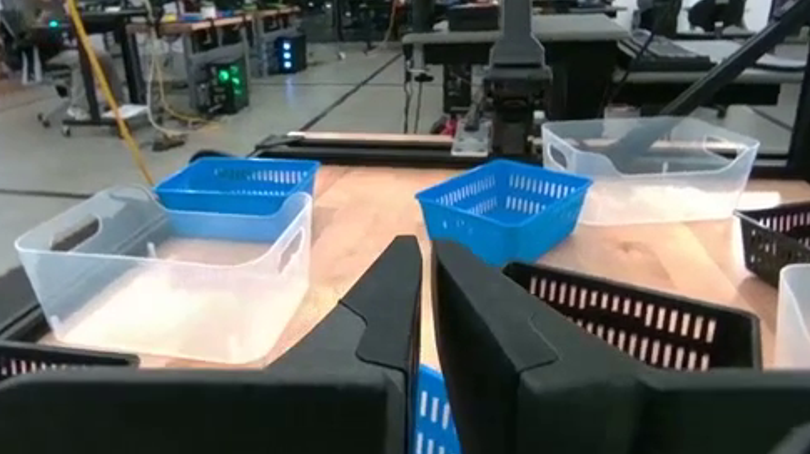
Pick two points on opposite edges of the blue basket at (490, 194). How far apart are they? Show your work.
Actual span ≈ 15.2 cm
Edge pixels: (420, 193), (571, 229)
Span in the image = √((571 - 420)² + (229 - 193)²) = 155 px
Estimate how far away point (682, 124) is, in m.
0.657
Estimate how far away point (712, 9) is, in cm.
354.3
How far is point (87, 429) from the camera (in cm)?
3.6
